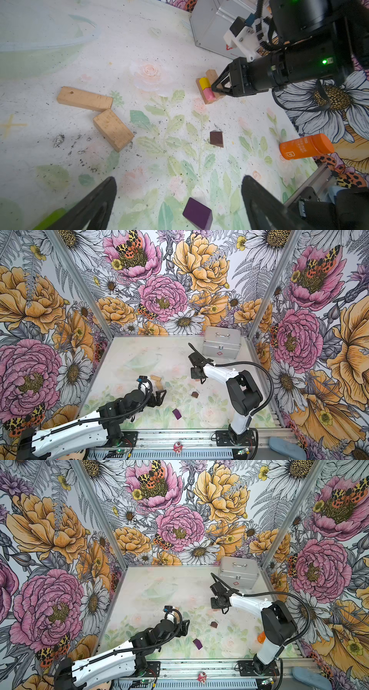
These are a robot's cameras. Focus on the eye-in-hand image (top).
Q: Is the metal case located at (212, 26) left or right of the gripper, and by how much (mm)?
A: 108 right
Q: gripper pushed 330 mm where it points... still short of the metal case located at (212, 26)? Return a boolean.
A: true
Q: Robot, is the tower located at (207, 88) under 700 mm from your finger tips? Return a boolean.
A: true
